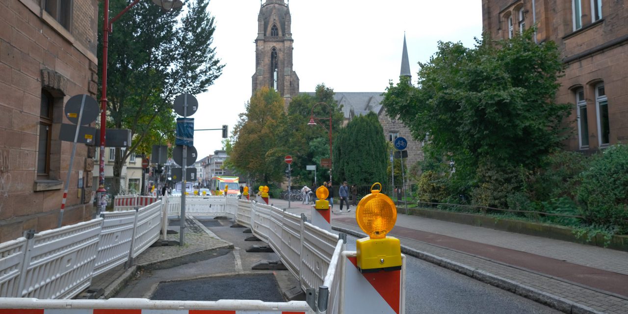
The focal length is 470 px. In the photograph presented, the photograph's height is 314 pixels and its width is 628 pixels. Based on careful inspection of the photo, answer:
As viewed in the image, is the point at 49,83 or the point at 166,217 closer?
the point at 49,83

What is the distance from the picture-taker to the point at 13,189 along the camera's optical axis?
345 inches

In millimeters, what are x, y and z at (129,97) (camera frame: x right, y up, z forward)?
(-8856, 2842, 22359)

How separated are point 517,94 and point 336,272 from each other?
1152 cm

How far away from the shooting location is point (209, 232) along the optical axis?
46.8 feet

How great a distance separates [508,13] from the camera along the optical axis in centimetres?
1984

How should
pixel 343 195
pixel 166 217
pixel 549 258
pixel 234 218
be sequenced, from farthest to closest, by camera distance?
pixel 343 195
pixel 234 218
pixel 166 217
pixel 549 258

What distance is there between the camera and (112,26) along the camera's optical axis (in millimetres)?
19422

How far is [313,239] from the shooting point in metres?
5.61

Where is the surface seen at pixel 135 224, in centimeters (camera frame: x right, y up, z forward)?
(-323, -123, 840)

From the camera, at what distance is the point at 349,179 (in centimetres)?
3909

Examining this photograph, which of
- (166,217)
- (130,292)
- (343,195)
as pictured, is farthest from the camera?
(343,195)

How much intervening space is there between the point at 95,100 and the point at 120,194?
19.7 meters

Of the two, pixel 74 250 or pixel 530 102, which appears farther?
pixel 530 102

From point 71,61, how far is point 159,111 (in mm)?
12454

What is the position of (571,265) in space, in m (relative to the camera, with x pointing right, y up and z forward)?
(4.44, -1.86, 8.02)

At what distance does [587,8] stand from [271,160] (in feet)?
135

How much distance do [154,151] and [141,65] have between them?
746 cm

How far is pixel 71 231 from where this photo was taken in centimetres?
531

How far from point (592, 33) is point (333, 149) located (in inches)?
1138

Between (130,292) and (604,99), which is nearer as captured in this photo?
(130,292)

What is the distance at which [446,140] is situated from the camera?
1722 centimetres

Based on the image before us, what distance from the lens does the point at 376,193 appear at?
3.05 metres
